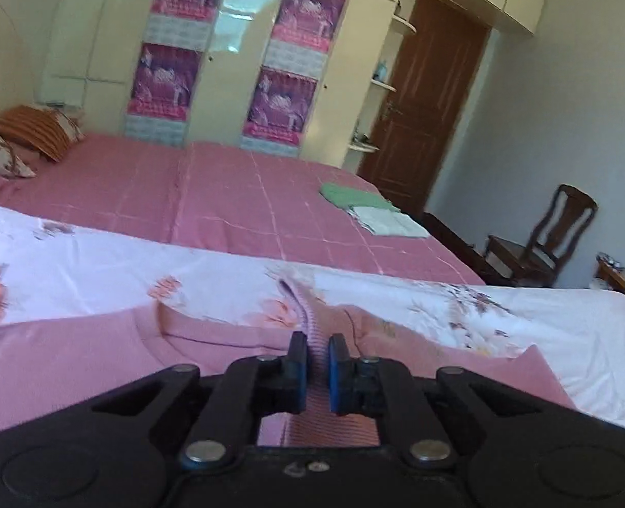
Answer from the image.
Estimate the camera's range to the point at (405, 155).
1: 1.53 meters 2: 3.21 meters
2
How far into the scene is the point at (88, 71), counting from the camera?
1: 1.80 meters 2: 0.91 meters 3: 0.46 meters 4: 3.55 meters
1
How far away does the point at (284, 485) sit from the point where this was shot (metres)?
0.05 meters.
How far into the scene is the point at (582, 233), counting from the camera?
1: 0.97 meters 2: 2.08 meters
2
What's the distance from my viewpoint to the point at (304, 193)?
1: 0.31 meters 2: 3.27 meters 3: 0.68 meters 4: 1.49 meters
4
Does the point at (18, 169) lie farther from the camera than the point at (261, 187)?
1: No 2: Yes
1
